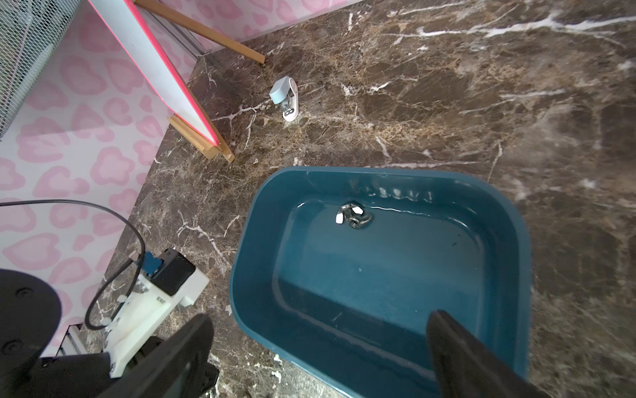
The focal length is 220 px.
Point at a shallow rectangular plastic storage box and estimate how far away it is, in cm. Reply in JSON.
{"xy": [336, 292], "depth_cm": 24.8}
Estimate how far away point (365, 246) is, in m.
0.249
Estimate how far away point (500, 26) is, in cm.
25.5
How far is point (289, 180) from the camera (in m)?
0.267
